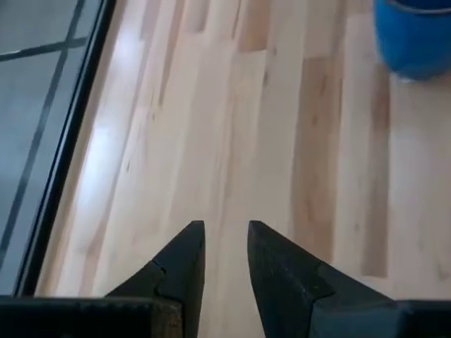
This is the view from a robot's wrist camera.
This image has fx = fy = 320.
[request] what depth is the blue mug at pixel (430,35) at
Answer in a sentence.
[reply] It's 23.5 cm away.
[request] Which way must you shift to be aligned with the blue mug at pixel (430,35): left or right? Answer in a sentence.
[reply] I'd say right.
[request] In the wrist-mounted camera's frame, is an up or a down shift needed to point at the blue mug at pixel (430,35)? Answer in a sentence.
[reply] Move the hand up.
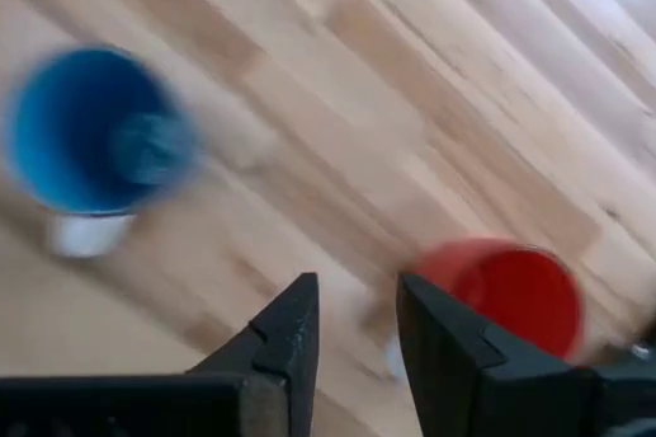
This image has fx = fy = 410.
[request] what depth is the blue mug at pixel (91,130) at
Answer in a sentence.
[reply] It's 26.3 cm away.
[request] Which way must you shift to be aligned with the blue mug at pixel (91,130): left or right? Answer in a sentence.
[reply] I'd say left.
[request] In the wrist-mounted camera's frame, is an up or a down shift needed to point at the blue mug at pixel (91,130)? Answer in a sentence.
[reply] Move the hand up.
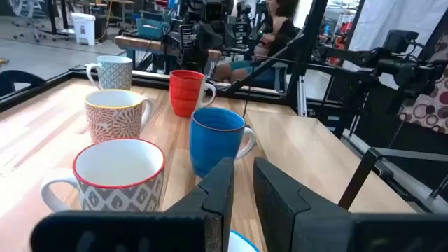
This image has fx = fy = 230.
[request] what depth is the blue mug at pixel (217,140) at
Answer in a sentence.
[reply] It's 33.5 cm away.
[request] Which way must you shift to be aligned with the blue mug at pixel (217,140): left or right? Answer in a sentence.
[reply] I'd say left.
